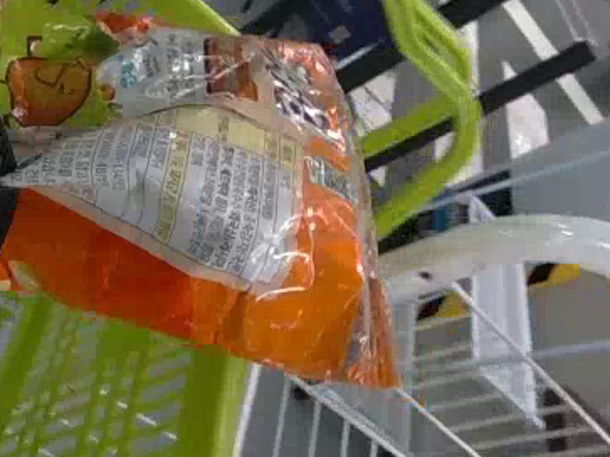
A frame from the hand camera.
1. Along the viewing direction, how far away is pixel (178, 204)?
16.2 cm
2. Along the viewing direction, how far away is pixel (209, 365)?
28.9 cm
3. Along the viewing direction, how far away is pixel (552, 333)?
180.1 cm
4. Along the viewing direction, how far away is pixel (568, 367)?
158.9 cm
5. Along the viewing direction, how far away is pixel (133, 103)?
18.1 cm
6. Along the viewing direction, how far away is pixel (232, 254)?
16.9 cm
